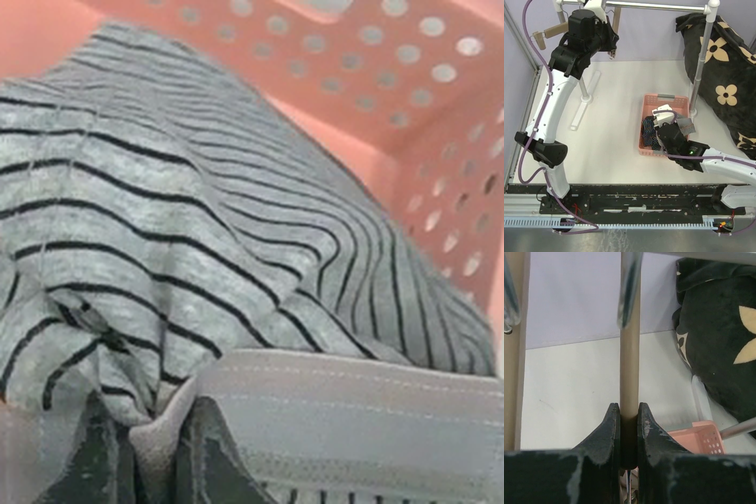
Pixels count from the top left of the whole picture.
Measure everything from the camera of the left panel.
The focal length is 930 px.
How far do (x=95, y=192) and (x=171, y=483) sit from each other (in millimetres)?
55

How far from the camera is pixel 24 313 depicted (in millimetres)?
140

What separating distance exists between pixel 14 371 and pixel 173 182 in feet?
0.127

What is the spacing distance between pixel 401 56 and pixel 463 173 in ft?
0.153

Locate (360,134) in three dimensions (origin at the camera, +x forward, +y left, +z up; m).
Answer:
(0.375, -0.042, 0.046)

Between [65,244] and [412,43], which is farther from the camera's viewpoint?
[412,43]

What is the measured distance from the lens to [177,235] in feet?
0.475

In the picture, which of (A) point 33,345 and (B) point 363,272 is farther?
(B) point 363,272

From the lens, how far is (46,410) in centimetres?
13.5

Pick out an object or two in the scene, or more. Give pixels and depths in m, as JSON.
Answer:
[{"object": "grey-and-white striped underwear", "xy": [210, 231], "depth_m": 0.147}]

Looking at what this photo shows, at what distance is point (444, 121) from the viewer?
353 mm

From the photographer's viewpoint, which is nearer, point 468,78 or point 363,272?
point 363,272

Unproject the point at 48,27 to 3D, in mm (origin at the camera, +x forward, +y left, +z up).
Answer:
(345, 76, 83)

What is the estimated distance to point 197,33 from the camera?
0.352 meters

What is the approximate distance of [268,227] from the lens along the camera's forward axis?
155mm

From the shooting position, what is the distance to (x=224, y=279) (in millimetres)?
145

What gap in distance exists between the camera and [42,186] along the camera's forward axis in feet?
0.472
